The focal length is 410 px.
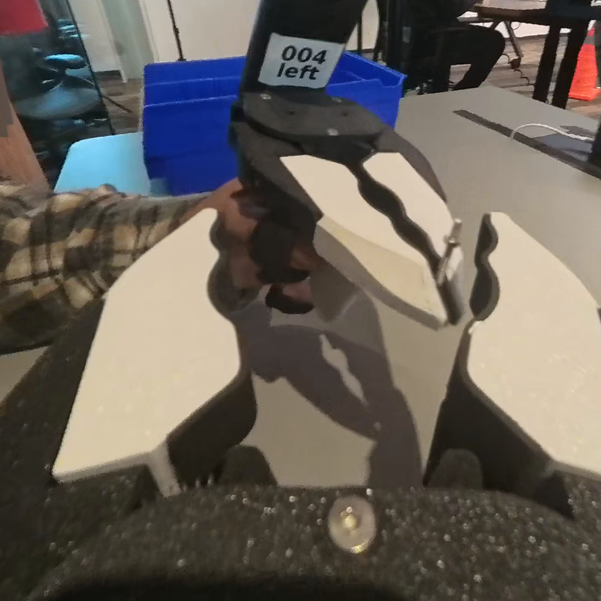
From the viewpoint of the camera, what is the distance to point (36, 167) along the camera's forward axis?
75.9cm

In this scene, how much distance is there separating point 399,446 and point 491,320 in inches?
6.26

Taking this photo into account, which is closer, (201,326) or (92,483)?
(92,483)

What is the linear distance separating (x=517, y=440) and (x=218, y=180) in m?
0.44

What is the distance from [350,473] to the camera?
21.6 centimetres

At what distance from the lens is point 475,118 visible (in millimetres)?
599

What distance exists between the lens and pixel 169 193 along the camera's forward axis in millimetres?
464

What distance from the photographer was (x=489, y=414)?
2.62 inches

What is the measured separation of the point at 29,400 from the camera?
76mm

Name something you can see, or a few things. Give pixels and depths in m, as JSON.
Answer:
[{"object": "blue bin", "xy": [194, 117], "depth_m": 0.392}, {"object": "screw", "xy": [448, 251], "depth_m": 0.142}]

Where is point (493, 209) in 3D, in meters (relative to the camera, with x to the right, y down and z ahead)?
(0.203, -0.096, 0.395)

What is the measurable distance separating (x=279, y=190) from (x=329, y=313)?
0.06m

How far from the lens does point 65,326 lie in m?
0.29

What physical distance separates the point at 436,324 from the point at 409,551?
0.09 m

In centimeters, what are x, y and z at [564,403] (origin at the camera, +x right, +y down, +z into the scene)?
(4.4, 1.7, 6.6)

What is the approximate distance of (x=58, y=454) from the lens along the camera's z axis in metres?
0.07
